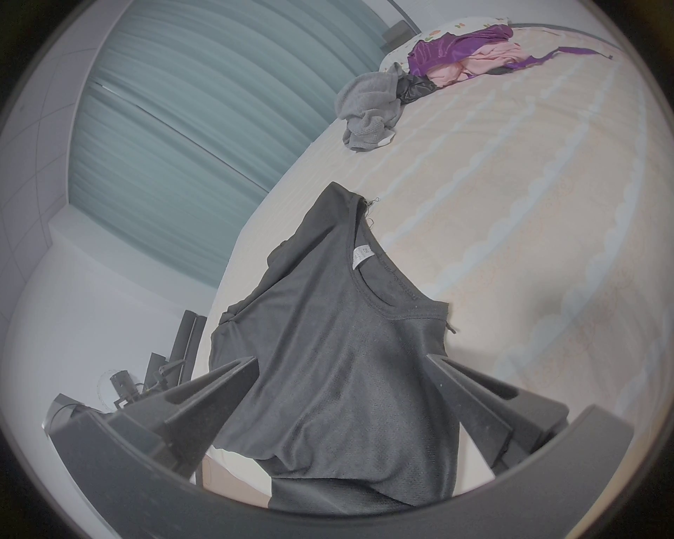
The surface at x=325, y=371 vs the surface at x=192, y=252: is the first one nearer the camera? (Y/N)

Y

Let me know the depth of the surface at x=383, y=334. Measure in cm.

14.6 centimeters

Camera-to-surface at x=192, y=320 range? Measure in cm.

180.5 centimeters

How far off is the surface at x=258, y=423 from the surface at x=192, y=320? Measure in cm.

233.2 centimeters

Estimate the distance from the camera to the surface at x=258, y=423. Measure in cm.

19.1 centimeters

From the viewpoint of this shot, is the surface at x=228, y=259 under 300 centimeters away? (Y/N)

Y

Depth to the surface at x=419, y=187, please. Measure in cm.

19.4 centimeters

